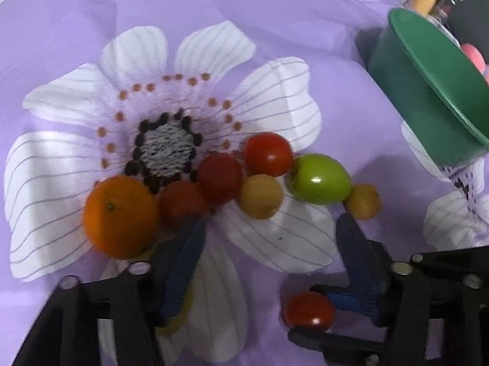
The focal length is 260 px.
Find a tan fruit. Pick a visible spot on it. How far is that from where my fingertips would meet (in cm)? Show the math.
Where the fingertips would meet: at (271, 217), depth ≈ 13.1 cm
Tan fruit: at (262, 197), depth ≈ 14.5 cm
Forward = object depth - fingertip depth = 14.5 - 13.1 = 1.4 cm
Right of the fingertips ≈ -0.5 cm
Down from the fingertips ≈ -0.8 cm
Total distance = sqrt(forward^2 + right^2 + down^2) = sqrt(1.4^2 + (-0.5)^2 + (-0.8)^2) = 1.7 cm
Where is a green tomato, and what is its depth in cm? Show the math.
Location: (319, 179)
Opposite edges: (314, 204), (327, 155)
Size in pixels = sqrt((327 - 314)^2 + (204 - 155)^2) = 51 px
True size ≈ 3.2 cm
Distance = focal length * true size / size in pixels = 260 * 3.2 / 51 = 16.3 cm
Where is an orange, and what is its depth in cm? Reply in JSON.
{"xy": [121, 217], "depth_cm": 10.3}
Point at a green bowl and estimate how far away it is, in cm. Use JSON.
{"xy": [443, 97], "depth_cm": 17.3}
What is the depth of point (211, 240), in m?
0.143
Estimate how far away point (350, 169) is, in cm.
19.5
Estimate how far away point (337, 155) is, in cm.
19.8
